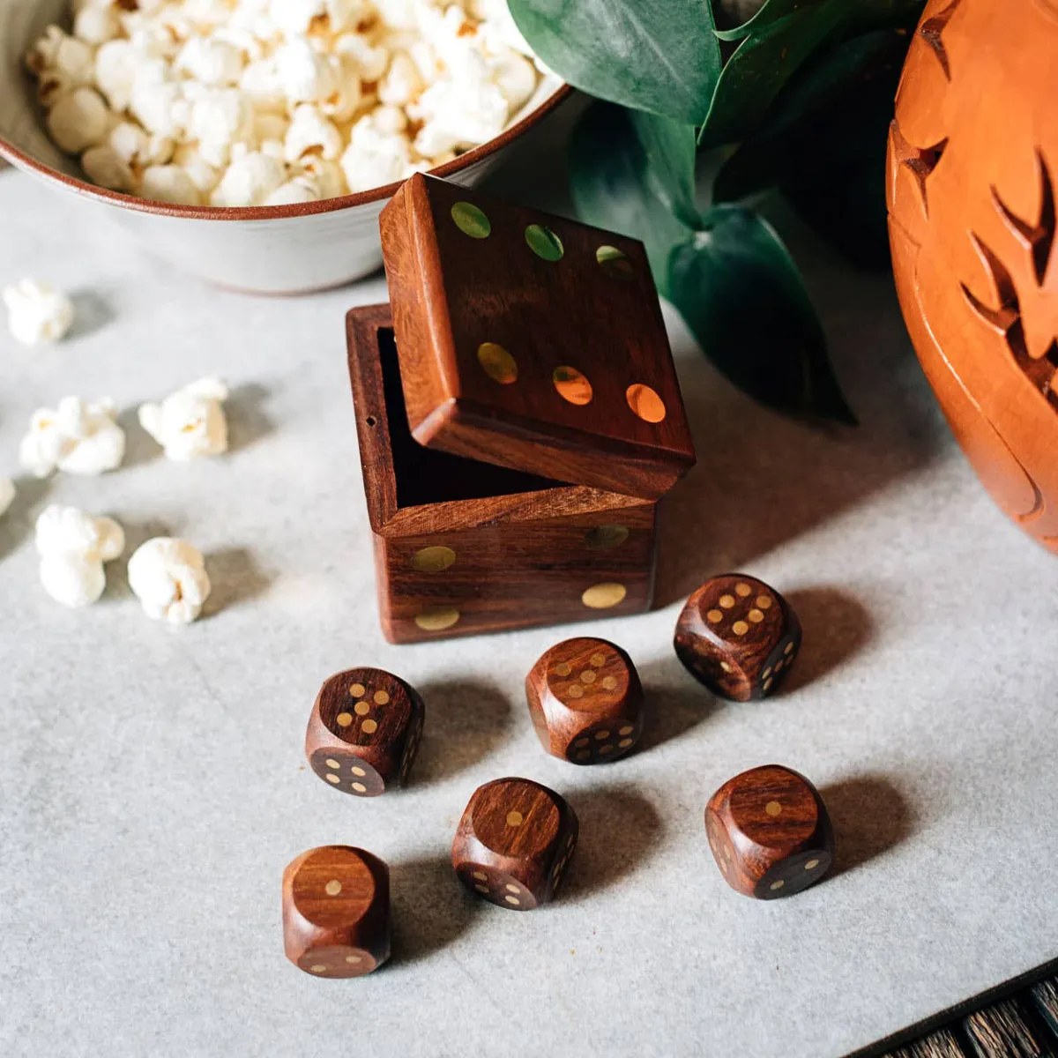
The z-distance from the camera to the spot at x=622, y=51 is 35.7cm.
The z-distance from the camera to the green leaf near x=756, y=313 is 39.1cm.
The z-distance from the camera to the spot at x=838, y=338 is 41.3cm.
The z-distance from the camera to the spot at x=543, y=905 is 33.9cm.
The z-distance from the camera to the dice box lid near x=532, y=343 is 32.1cm.
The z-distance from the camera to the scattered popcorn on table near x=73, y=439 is 38.7cm.
